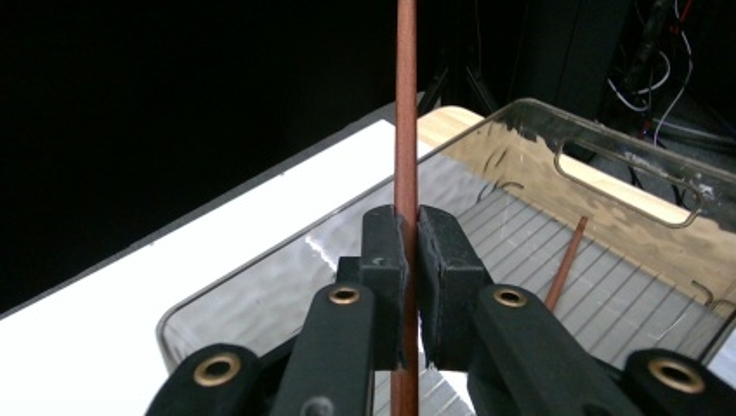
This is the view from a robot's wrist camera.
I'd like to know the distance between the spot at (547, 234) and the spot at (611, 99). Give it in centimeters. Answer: About 121.8 cm
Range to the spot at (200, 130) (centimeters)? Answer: About 77.4 cm
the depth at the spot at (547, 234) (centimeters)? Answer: About 26.6 cm
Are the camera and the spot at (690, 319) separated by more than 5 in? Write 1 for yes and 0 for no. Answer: 1
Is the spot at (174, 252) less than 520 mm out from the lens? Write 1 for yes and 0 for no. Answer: 1
